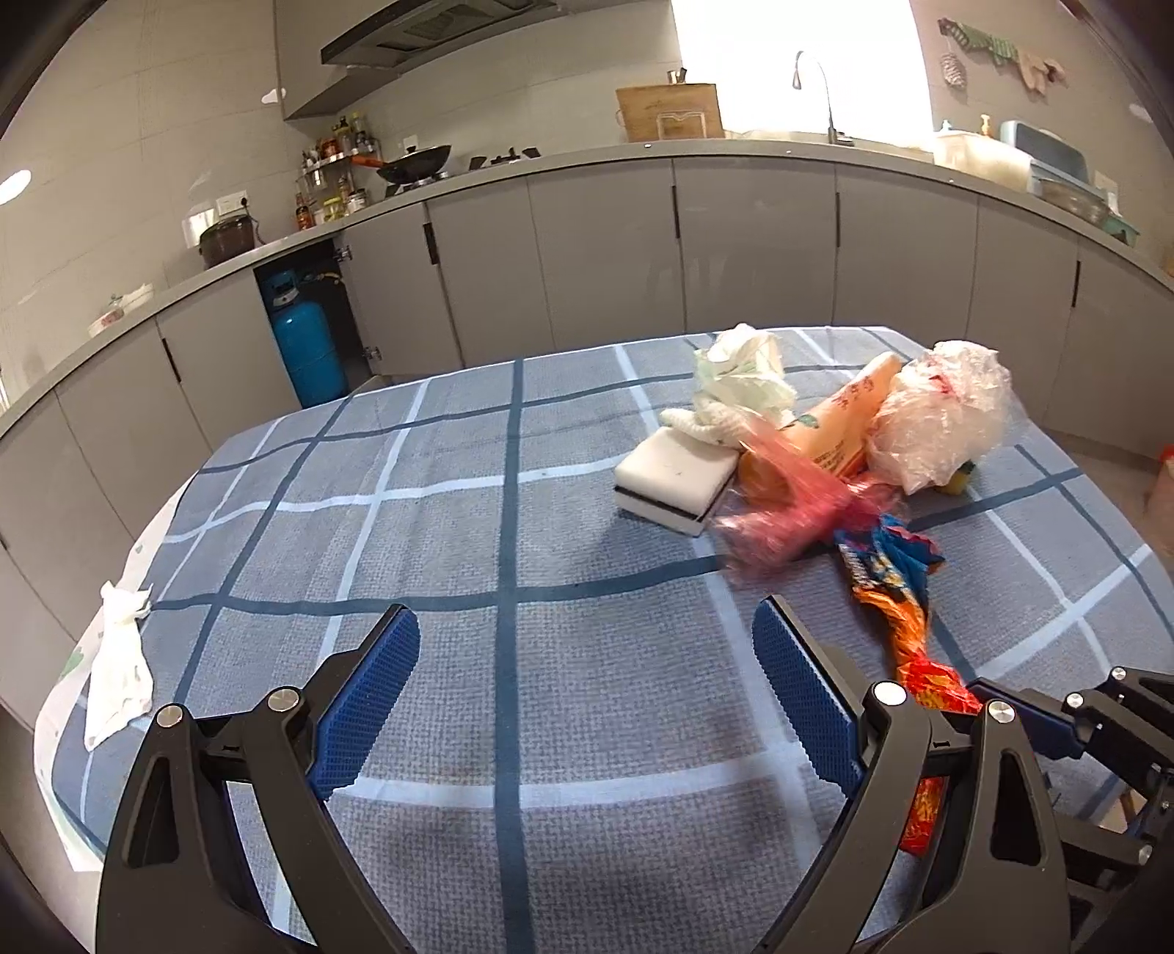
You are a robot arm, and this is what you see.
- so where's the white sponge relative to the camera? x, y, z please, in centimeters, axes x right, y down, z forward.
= (4.8, 0.0, 23.6)
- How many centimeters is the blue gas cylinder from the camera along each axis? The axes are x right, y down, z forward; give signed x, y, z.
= (-106.2, -50.4, 148.7)
